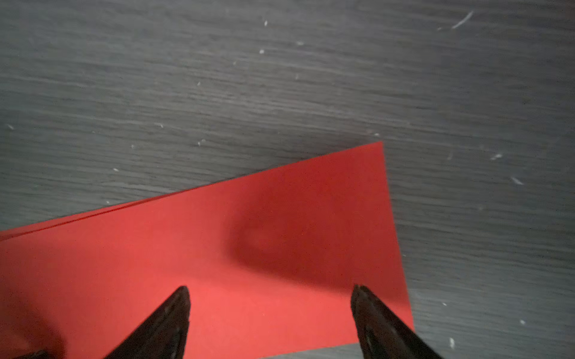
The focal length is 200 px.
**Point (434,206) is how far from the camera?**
12 cm

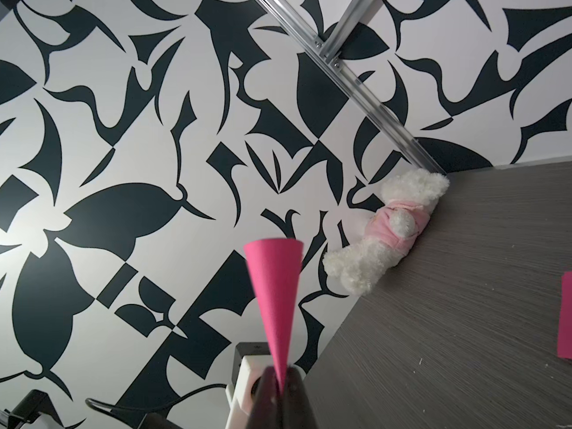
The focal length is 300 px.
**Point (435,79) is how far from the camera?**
55 cm

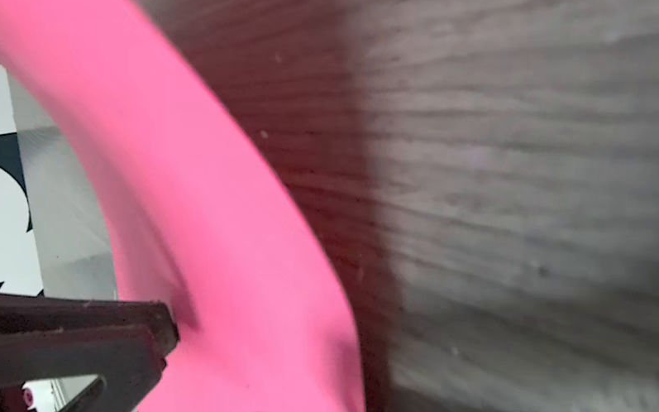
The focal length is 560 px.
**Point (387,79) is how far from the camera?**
8 cm

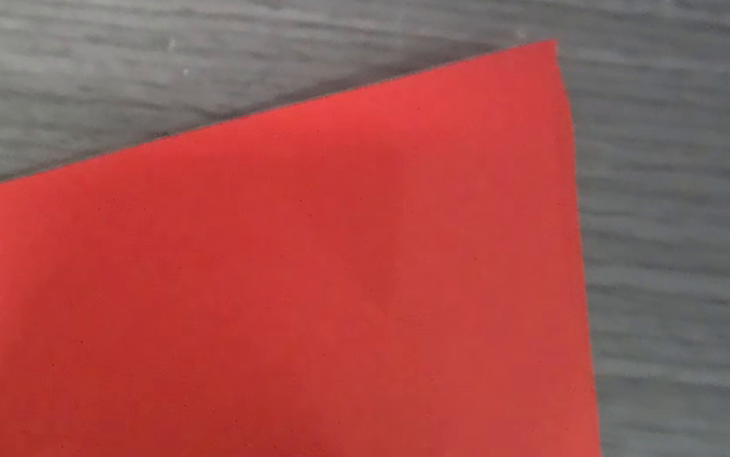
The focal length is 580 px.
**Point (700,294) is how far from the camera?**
12 cm

